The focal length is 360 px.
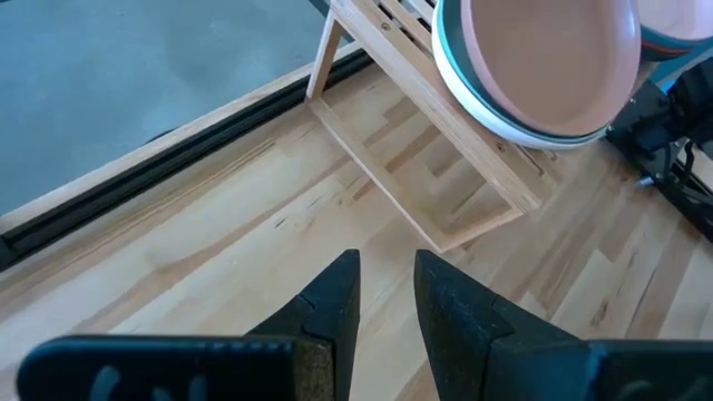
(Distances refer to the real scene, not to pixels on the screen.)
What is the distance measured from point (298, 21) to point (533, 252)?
5.232ft

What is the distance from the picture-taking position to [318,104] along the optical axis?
1.491 ft

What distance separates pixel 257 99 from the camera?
16.82 inches

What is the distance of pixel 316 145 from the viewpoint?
439 millimetres

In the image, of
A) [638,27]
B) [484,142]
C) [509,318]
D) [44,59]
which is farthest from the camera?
[44,59]

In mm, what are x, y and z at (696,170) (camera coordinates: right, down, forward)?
(597, -58, 630)

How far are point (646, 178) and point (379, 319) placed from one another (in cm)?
52.5

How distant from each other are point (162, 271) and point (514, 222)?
42.5 centimetres

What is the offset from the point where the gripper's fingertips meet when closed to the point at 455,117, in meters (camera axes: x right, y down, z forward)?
(0.069, -0.090, 0.188)

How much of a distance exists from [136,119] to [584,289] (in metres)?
1.407

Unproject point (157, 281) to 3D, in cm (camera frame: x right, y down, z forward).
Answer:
(-18.8, 7.2, 33.4)

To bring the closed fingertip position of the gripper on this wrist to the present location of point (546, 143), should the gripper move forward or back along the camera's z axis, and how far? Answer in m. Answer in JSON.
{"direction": "forward", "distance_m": 0.169}

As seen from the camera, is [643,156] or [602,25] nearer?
[602,25]

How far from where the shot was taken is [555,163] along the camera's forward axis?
1.006 ft

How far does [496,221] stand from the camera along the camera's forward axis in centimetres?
33.3

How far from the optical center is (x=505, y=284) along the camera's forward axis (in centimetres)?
44.6

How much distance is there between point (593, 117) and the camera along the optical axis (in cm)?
29.2

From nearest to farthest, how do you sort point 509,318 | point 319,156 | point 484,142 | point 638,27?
point 509,318
point 484,142
point 638,27
point 319,156

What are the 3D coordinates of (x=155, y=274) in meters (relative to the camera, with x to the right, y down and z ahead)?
(-0.191, 0.066, 0.336)

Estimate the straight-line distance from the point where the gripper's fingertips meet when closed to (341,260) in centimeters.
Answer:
2.0

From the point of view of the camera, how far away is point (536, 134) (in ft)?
0.903

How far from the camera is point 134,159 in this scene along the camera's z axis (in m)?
0.358

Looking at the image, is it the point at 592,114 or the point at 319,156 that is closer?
the point at 592,114

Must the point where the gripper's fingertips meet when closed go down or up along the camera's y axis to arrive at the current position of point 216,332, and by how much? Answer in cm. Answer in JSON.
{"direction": "down", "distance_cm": 10.1}

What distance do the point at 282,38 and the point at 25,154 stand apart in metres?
1.040

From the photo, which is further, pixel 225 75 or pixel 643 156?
pixel 225 75

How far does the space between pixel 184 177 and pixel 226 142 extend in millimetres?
59
